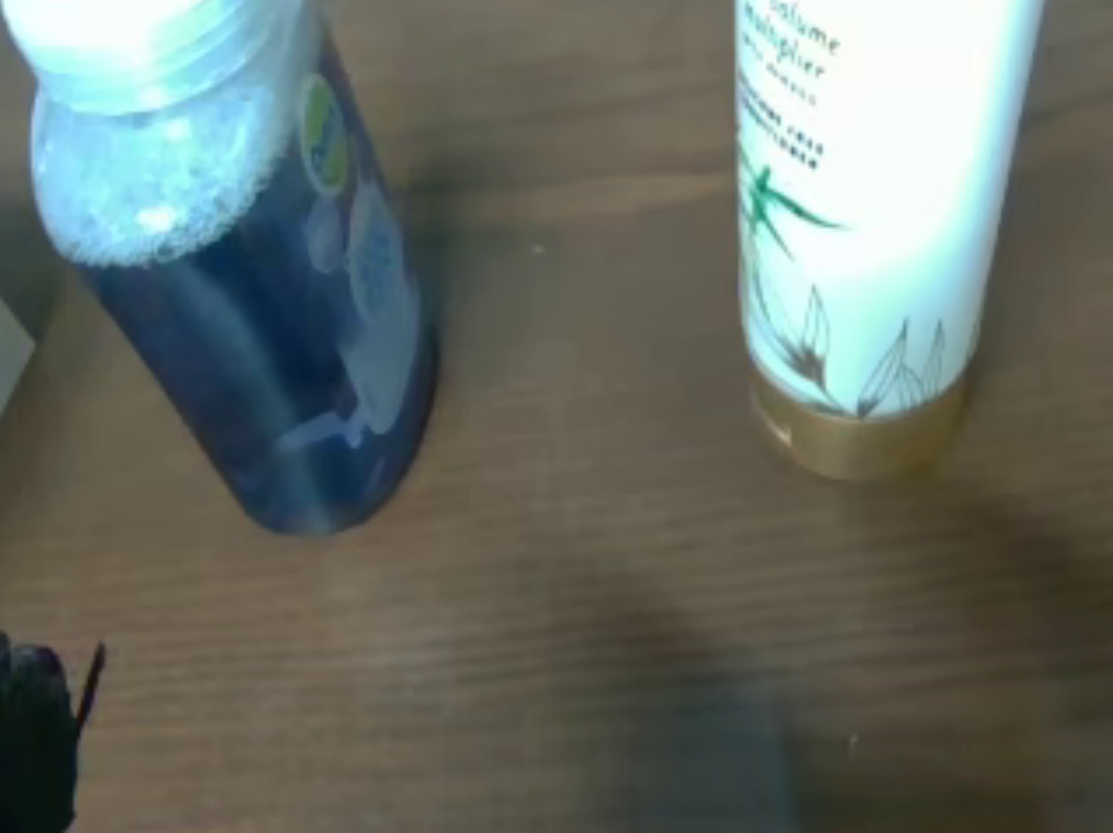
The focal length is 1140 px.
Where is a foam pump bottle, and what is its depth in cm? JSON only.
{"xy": [204, 169], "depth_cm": 18.9}
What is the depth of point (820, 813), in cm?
20.6
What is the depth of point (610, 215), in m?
0.313
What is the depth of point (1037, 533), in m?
0.237
